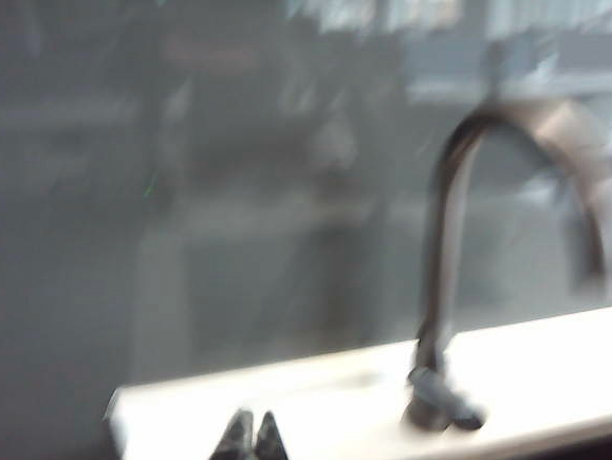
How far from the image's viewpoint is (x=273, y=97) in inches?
16.70

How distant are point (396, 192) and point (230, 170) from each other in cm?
17.2

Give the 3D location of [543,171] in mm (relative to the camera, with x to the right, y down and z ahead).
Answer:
(260, -64, 531)

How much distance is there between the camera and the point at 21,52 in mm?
362

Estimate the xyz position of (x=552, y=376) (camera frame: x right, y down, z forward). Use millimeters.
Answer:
(312, 186, 610)

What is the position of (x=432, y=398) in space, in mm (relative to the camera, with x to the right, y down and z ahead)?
(118, 157, 446)

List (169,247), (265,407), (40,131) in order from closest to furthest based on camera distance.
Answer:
(40,131), (169,247), (265,407)

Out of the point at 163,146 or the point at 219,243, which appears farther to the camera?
the point at 219,243

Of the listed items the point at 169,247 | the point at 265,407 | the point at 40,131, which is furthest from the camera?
the point at 265,407

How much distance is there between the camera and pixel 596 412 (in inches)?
21.75

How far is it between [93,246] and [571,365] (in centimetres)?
59.5

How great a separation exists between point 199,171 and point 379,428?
1.121 ft

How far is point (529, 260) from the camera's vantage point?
0.58m

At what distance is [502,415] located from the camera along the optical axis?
551 mm

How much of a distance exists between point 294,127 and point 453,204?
6.21 inches

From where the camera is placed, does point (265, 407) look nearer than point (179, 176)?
No

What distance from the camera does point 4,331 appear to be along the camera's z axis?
444 mm

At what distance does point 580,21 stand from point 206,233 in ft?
1.37

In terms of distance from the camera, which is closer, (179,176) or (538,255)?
(179,176)

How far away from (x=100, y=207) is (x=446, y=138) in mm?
335

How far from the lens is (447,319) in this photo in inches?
18.45

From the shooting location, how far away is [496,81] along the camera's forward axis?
0.48 metres

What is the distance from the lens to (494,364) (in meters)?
0.62
